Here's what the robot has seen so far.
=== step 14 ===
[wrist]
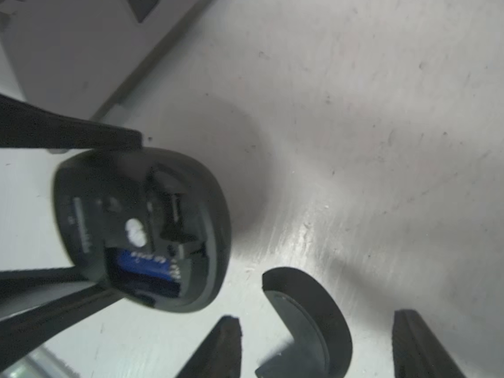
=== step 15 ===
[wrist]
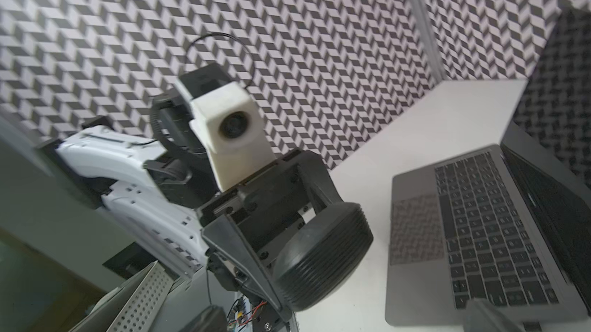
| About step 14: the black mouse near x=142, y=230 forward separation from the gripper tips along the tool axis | 4cm |
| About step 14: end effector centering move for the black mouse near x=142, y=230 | Left: 6cm, up: 0cm |
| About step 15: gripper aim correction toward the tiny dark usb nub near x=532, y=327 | Right: 21cm, down: 15cm |
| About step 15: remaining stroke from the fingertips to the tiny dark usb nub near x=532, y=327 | 9cm |
